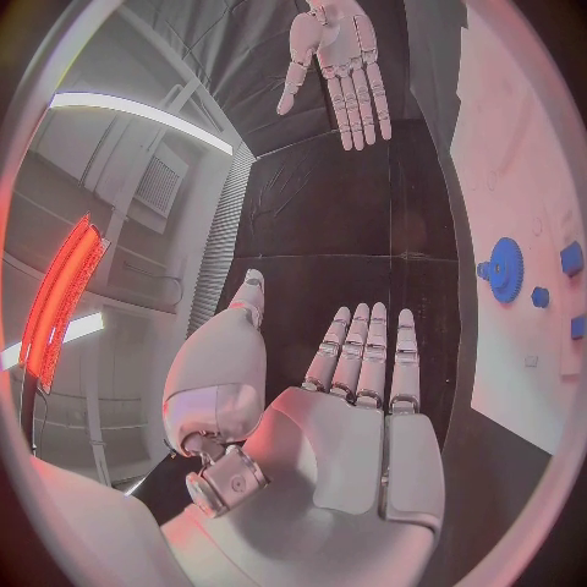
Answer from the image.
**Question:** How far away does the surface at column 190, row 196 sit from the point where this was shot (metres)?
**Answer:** About 1.753 m.

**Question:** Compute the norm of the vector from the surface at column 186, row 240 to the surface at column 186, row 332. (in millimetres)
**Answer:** About 863 mm.

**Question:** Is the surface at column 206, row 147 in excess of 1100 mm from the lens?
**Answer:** Yes.

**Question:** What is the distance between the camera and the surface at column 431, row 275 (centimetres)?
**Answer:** About 49.5 cm.

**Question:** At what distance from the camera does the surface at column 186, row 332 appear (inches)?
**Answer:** About 61.4 in.

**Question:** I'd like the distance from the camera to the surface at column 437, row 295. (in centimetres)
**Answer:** About 47.2 cm.

